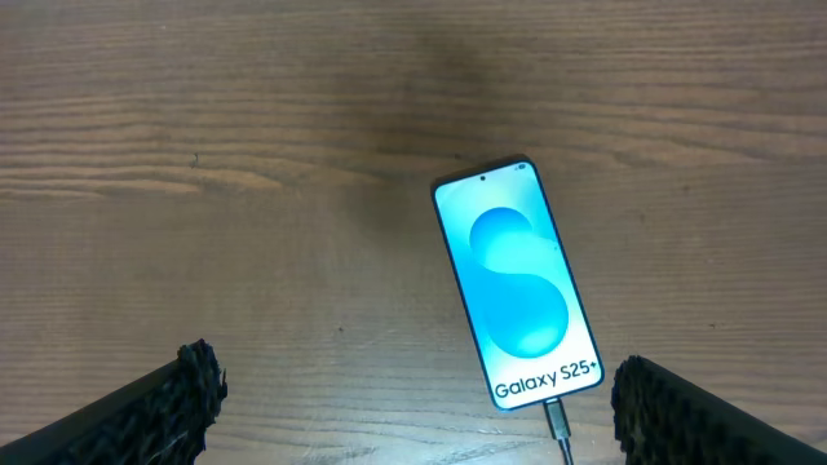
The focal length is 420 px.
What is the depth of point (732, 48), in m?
0.31
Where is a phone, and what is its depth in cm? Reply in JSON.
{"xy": [540, 362], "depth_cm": 27.3}
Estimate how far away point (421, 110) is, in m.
0.31
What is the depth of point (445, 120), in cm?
31.2
